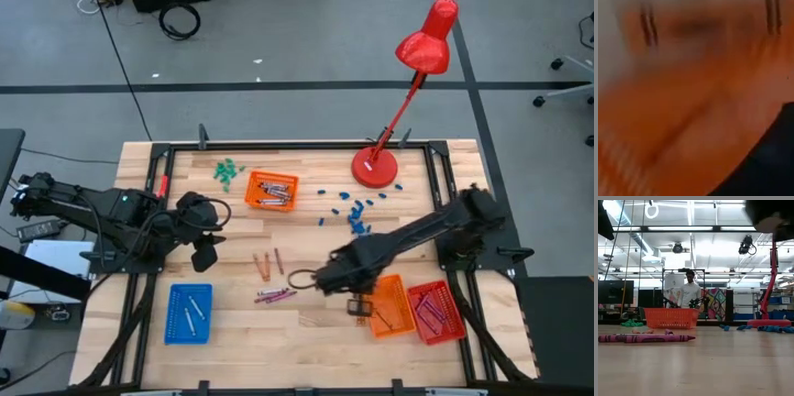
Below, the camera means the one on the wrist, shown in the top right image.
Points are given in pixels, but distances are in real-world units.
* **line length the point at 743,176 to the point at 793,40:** 5.8 in
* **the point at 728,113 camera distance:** 9.4 in
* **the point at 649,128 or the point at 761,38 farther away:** The point at 649,128
